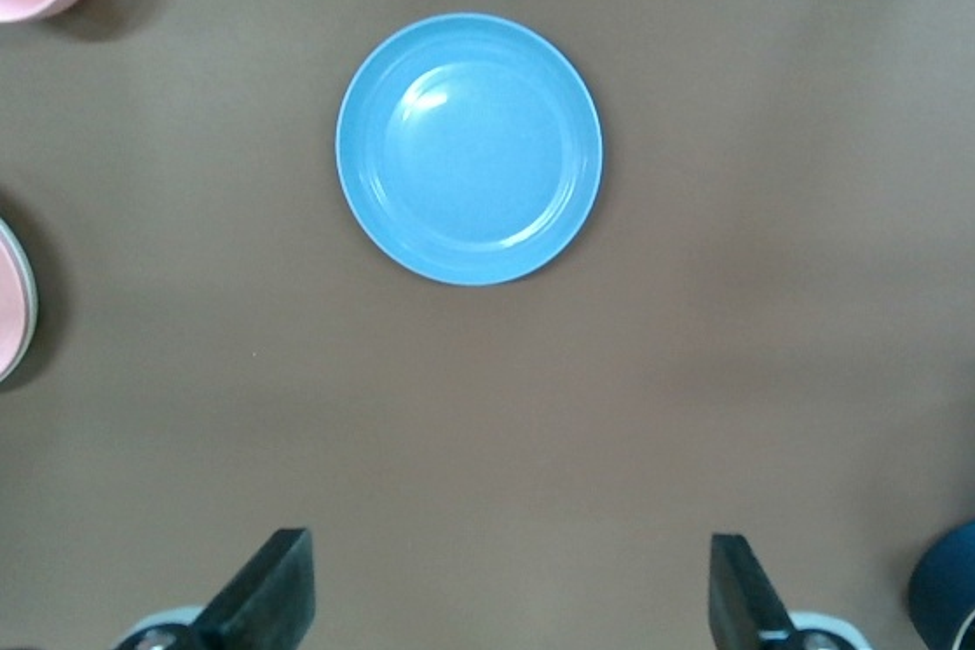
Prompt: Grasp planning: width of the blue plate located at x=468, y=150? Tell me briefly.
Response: roughly 7.9 inches

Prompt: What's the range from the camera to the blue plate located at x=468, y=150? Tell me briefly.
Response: Approximately 20.3 inches.

